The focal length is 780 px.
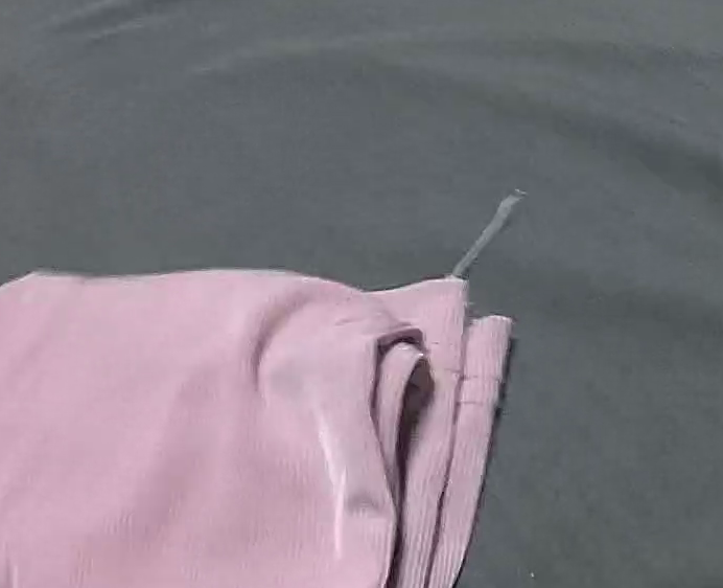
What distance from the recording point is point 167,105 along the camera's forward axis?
0.277m

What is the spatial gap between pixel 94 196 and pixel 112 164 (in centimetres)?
1.4

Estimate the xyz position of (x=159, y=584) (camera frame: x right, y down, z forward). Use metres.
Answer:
(-0.044, 0.062, 0.156)

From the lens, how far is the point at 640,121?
193 millimetres

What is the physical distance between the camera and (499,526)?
0.155m

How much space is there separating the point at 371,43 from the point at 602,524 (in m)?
0.170

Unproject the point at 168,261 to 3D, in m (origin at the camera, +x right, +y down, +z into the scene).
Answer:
(-0.059, -0.011, 0.235)

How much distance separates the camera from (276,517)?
15.4 cm

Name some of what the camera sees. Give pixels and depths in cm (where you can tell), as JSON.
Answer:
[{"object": "grey bed", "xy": [685, 267], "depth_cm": 16.8}, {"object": "pink garment", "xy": [132, 476]}]

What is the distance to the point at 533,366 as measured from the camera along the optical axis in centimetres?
17.0

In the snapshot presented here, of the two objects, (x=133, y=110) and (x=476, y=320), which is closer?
(x=476, y=320)

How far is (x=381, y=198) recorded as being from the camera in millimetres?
214

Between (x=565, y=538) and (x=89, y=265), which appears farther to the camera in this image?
(x=89, y=265)

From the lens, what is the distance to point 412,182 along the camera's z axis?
21.2cm

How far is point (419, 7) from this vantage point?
24.8cm

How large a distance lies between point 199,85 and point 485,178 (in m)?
0.125

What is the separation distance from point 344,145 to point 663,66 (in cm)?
9.6

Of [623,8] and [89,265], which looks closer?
[623,8]
